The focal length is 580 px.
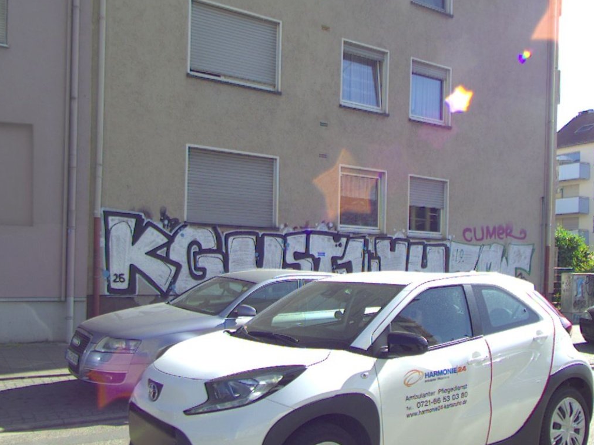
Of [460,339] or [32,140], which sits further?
[32,140]

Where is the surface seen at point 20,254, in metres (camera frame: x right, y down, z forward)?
(-4.60, 0.51, 9.34)

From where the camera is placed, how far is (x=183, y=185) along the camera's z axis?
1114cm

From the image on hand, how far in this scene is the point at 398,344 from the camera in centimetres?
367

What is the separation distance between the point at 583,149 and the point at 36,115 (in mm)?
50942

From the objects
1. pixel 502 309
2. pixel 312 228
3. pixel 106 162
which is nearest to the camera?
pixel 502 309

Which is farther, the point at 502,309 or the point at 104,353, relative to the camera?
the point at 104,353

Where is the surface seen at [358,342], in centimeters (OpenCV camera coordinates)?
(39, 74, 368)

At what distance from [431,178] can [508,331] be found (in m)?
11.0

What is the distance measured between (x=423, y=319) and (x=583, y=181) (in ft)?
174

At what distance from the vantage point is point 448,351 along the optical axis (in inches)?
156

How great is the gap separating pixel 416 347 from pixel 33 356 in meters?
6.35

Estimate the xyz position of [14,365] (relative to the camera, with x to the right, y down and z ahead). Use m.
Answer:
(-3.79, 1.83, 7.42)

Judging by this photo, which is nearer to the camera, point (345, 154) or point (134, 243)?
point (134, 243)

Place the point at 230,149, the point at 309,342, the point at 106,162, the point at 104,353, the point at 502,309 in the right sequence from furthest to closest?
1. the point at 230,149
2. the point at 106,162
3. the point at 104,353
4. the point at 502,309
5. the point at 309,342

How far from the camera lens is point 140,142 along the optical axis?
10661 mm

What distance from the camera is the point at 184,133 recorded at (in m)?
11.2

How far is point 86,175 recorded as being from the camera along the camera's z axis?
1007 centimetres

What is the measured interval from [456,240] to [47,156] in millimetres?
10156

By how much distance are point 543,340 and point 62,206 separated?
7.93 m

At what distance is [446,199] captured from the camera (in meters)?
15.1

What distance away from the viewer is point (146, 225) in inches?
419

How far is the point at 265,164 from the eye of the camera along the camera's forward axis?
12.3 meters
